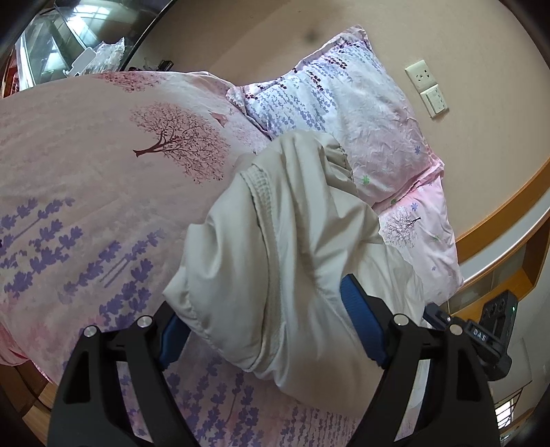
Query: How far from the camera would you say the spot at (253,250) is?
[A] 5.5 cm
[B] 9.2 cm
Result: B
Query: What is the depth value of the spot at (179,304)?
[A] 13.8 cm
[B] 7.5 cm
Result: B
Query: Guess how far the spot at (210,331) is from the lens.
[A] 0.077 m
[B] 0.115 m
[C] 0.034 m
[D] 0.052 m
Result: A
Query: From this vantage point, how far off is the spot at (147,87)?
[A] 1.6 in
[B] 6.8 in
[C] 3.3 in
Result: B
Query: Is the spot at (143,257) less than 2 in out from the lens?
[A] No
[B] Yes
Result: A
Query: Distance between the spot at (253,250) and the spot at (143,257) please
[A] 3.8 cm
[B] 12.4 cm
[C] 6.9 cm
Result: C
